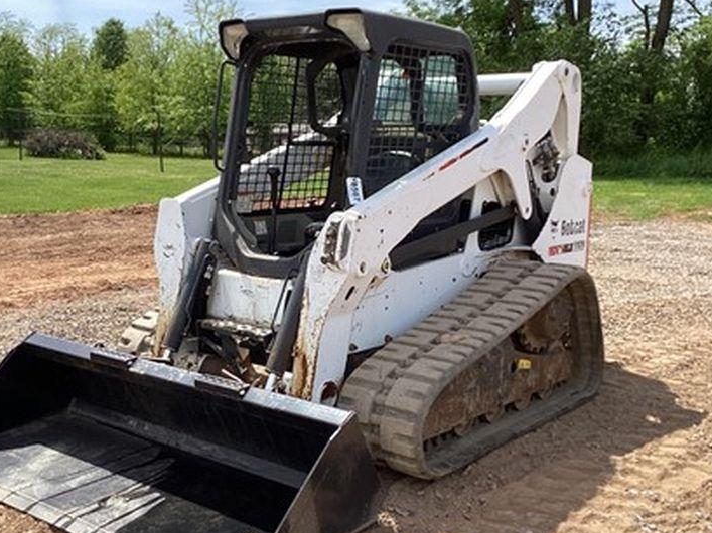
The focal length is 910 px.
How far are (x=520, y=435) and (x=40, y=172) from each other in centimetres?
2393

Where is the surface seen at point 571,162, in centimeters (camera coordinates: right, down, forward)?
(143, -69, 613)

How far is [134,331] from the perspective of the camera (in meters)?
5.43

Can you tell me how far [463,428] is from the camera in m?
4.68

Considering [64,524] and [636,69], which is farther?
[636,69]

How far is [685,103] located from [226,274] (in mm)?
25916

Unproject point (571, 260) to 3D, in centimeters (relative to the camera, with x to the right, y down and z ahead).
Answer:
(148, -4, 633)

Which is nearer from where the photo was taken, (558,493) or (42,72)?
(558,493)

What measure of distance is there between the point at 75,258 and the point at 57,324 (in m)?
3.84

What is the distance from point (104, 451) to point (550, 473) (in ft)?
7.28

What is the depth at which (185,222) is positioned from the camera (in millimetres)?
5050

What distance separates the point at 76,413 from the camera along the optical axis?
4.79 metres

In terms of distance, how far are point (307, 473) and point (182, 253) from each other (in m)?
1.62

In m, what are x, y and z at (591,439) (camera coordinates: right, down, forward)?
(1.30, 0.96, 5.08)

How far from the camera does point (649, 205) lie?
18214 mm

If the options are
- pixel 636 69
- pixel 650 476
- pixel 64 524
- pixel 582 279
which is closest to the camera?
pixel 64 524

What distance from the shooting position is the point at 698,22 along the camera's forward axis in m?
28.2

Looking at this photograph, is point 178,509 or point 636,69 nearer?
point 178,509

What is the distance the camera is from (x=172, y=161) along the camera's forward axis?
37593mm

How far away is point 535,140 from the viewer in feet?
18.7

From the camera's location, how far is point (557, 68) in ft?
19.3

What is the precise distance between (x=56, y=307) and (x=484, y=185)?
4785 millimetres

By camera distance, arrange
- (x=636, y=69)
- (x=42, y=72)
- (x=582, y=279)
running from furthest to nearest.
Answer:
(x=42, y=72)
(x=636, y=69)
(x=582, y=279)
